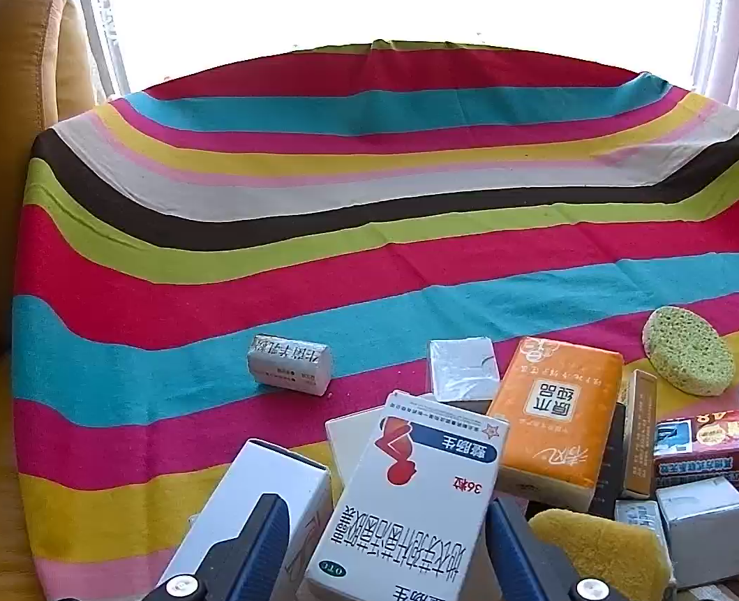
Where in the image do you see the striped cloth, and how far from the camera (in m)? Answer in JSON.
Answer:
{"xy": [393, 243], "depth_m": 0.358}

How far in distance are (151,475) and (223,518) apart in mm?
110

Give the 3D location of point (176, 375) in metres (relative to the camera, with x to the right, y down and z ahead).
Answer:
(-0.128, 0.045, 0.262)

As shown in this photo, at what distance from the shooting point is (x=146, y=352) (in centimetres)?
27.2

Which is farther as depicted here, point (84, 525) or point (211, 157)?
point (211, 157)

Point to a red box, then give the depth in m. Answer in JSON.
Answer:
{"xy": [703, 442], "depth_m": 0.158}

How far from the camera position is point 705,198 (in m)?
0.43

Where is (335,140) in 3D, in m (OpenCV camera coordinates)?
(-0.044, -0.205, 0.522)

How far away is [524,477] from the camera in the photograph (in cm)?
13.7

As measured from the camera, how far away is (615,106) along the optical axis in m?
0.57

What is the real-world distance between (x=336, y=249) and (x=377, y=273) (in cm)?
5.0

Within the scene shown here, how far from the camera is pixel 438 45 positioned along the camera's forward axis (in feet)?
1.74

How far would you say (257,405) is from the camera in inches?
9.46

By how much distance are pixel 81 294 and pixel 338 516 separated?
0.25 meters

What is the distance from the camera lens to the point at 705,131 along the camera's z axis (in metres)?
0.45

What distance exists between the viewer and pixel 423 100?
1.775 ft

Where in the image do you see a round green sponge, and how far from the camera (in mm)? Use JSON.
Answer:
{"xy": [687, 352], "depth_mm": 233}

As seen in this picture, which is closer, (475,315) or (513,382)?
(513,382)

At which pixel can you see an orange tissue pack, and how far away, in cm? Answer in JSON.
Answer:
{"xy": [556, 418], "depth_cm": 14.8}

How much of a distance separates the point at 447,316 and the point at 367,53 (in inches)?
16.54

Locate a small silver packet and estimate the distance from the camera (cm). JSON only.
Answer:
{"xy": [291, 366], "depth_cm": 22.9}

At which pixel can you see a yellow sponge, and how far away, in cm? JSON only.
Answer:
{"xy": [594, 551], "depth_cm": 9.3}

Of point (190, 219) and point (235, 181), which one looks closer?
point (190, 219)
